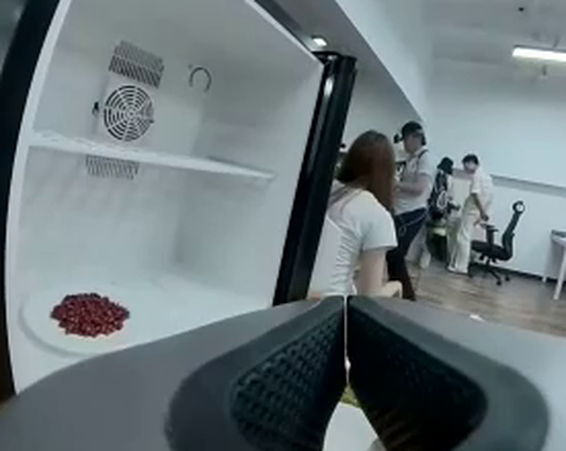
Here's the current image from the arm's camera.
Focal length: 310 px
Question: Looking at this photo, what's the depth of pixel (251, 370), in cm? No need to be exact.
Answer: 8 cm

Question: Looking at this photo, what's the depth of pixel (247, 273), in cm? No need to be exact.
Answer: 54 cm

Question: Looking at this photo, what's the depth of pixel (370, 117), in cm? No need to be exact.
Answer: 454 cm

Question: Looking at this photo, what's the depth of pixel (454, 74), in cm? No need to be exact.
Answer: 389 cm

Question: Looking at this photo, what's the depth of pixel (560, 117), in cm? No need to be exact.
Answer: 314 cm

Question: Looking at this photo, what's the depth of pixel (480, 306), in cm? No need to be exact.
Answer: 289 cm

